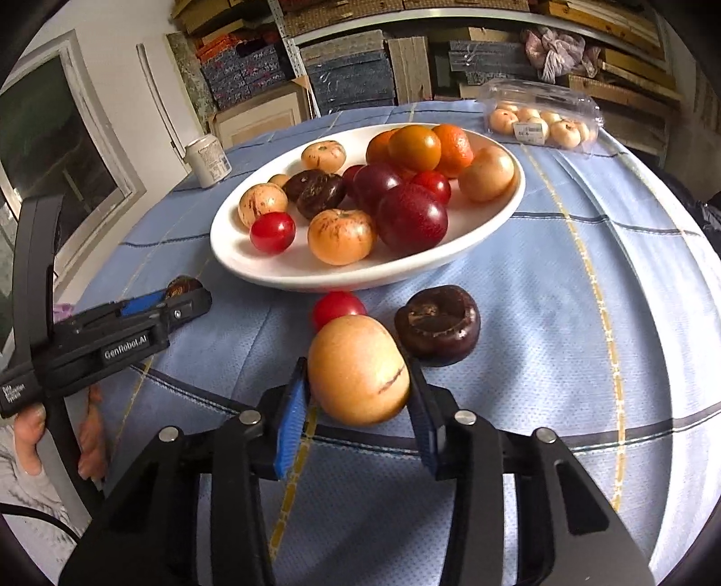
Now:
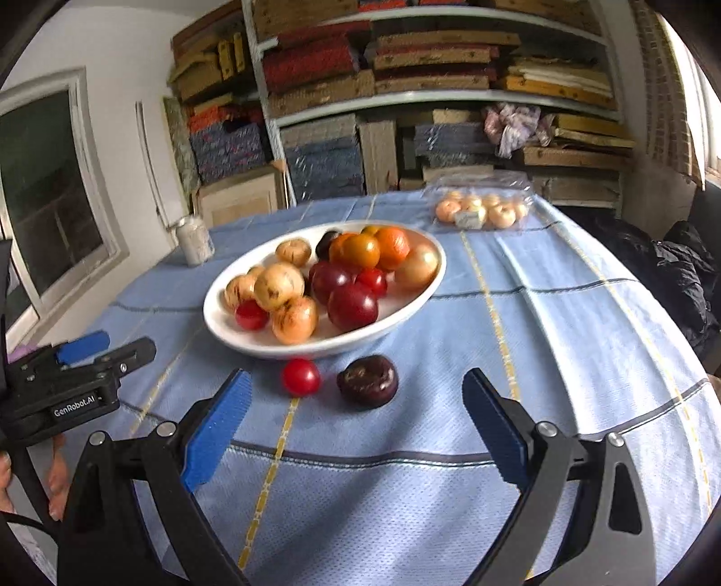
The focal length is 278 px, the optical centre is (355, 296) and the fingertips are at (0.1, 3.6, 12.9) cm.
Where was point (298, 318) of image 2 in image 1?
[348, 230]
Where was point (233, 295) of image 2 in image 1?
[248, 210]
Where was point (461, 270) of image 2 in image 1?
[533, 186]
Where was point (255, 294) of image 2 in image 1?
[277, 206]
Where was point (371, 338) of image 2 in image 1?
[436, 264]
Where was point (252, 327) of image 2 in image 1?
[273, 249]
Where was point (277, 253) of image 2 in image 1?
[303, 158]
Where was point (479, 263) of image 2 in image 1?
[551, 181]
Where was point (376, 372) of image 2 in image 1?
[453, 312]
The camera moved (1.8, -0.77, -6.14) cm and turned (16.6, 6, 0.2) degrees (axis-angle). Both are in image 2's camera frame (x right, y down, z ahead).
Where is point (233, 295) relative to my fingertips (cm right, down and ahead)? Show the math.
Match in image 1: (248, 210)
Lens distortion: too large to triangulate
Estimated depth ≈ 27.0 cm
Right of the camera ≈ -12.8 cm
Down from the camera ≈ -0.1 cm
Offset = (right, down, depth) - fingertips = (-12.8, -0.1, 27.0) - (0.1, 3.6, 12.9) = (-12.9, -3.7, 14.1) cm
Is that point where the fingertips would close? no
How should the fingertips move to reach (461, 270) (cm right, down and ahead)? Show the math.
Match in image 1: (533, 186)
Lens distortion: too large to triangulate
Estimated depth ≈ 29.8 cm
Right of the camera ≈ 12.0 cm
Down from the camera ≈ -3.0 cm
Offset = (right, down, depth) - fingertips = (12.0, -3.0, 29.8) - (0.1, 3.6, 12.9) = (11.9, -6.6, 16.9) cm
Is that point where the fingertips would close? no
